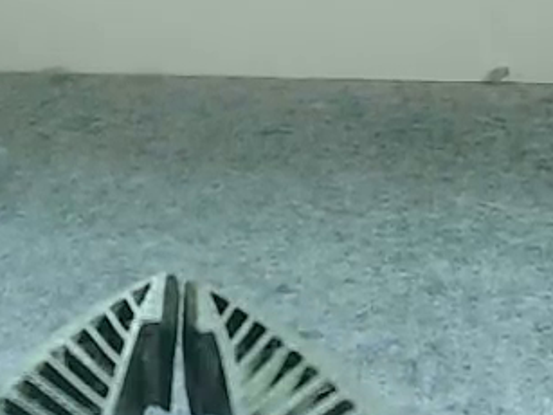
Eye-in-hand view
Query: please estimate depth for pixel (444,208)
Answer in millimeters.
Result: Approximately 361 mm.
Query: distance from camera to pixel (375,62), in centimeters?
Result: Roughly 46.4 cm from the viewpoint.
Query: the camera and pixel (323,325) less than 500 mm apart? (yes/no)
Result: Yes.
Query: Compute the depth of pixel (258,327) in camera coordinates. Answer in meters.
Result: Close to 0.120 m.
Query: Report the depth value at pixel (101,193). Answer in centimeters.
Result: About 39.3 cm.
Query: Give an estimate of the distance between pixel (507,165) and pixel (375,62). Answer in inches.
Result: Estimated: 4.4 in.
